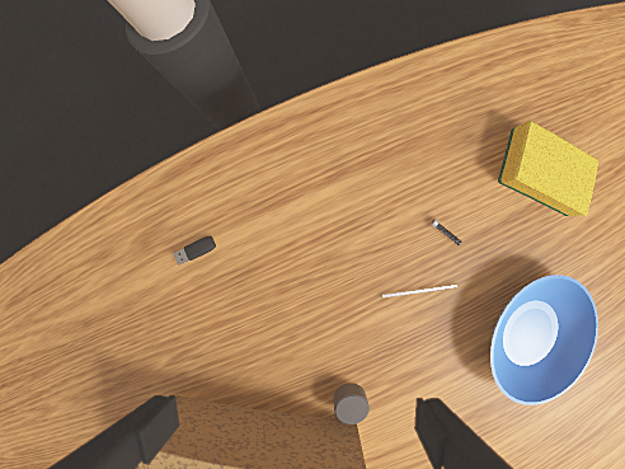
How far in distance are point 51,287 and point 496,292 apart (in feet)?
1.497

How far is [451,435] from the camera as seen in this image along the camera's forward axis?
0.076m

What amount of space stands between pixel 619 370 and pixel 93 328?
23.73 inches

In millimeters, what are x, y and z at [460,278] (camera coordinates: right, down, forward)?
(138, 41, 334)

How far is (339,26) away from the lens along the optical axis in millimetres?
1026

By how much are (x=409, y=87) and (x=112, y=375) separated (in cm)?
41.2

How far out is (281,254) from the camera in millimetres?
335

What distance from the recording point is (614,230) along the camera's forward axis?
1.086ft

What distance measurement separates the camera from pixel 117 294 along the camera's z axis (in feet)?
1.106

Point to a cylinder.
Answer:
[351, 403]

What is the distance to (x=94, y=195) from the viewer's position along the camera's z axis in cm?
104.5

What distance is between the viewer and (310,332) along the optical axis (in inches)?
13.23

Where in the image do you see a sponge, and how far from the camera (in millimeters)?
(549, 169), 294 millimeters

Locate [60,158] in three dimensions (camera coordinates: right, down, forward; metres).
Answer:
(-0.828, -0.253, 1.043)

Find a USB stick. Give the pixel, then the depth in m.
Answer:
(194,249), 0.327 m

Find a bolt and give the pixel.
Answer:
[445, 231]

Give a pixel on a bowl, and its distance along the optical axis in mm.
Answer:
[544,339], 330 mm

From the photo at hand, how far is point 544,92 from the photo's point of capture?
32.8cm
